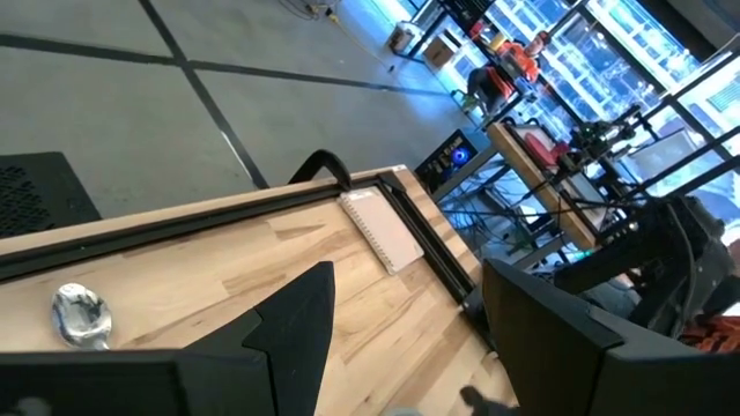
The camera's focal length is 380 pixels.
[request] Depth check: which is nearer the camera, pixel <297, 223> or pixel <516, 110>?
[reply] Pixel <297, 223>.
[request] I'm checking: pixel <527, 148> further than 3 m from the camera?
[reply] No.
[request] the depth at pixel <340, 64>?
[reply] 3.54 m.
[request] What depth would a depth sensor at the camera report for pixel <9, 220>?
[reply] 0.60 m.
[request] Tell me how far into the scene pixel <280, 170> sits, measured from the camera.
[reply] 2.06 m.
